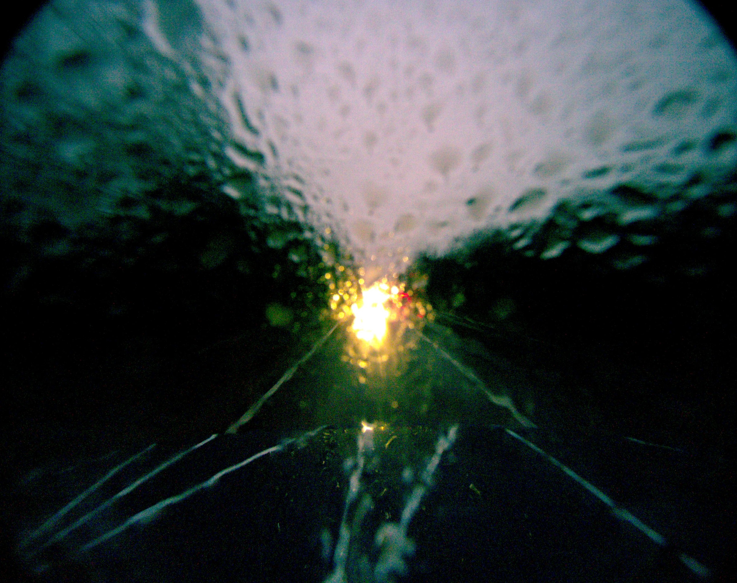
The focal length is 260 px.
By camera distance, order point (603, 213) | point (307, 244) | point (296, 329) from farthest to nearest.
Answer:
point (307, 244), point (603, 213), point (296, 329)

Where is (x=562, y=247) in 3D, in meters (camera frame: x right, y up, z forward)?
(15.81, 3.83, 21.25)

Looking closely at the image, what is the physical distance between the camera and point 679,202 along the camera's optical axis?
1666 cm

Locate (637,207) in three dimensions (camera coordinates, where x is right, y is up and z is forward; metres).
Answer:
(18.58, 6.01, 18.01)

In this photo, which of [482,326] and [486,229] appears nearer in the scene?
[482,326]

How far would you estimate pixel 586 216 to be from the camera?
18370mm

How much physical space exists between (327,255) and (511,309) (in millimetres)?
43703

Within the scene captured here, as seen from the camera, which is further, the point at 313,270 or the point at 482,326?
the point at 313,270

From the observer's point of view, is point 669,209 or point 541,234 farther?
point 541,234

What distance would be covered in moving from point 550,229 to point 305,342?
24.8 m

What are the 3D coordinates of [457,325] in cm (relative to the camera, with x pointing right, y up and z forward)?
(415, -147, 1220)

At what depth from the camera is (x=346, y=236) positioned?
61841mm

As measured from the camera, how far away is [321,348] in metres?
7.85

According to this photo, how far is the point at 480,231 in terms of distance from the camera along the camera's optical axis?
34.3m

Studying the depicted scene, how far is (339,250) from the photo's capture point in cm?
5895

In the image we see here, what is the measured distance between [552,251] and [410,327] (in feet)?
59.7

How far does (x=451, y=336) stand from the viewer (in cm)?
912

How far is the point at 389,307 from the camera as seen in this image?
24556mm

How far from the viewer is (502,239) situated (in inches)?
1055

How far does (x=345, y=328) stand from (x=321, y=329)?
1.11 meters

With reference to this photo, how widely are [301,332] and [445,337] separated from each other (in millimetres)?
6646

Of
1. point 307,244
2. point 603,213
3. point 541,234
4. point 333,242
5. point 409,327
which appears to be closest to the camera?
point 409,327

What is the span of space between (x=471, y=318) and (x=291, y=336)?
10.1 meters
